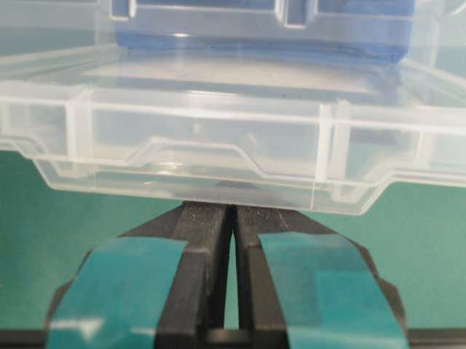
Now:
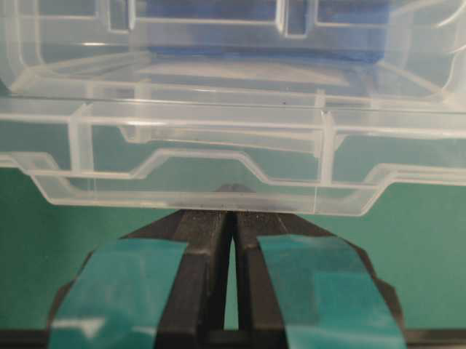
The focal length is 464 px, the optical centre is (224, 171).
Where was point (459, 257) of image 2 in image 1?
out of view
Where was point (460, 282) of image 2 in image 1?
out of view
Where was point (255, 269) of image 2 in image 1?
on the gripper
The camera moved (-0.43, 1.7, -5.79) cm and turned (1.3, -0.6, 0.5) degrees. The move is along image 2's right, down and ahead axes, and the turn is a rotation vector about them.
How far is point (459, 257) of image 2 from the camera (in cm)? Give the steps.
In image 1: out of view, so can't triangulate
Depth ~ 34.7 cm
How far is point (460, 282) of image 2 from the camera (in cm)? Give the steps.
In image 1: out of view, so can't triangulate
Depth ~ 35.2 cm
